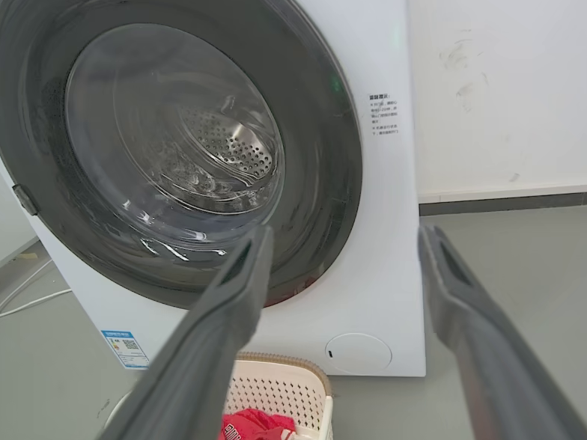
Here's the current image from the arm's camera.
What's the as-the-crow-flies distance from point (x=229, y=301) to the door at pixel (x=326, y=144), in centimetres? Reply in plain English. The Euclidean distance from point (x=229, y=301) to the door at pixel (x=326, y=144) measures 33.9cm.
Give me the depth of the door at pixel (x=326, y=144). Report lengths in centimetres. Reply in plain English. In camera coordinates, the door at pixel (x=326, y=144) has a depth of 40.7cm.
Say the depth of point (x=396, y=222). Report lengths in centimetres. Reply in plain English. The range from the camera to point (x=396, y=222) is 47.6cm.
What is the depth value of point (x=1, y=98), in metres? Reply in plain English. The z-distance from the camera to point (x=1, y=98) is 0.490m.
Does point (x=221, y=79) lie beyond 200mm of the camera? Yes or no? yes
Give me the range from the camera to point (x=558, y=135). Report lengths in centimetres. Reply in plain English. Seen from the camera, point (x=558, y=135) lies at a depth of 90.3cm.
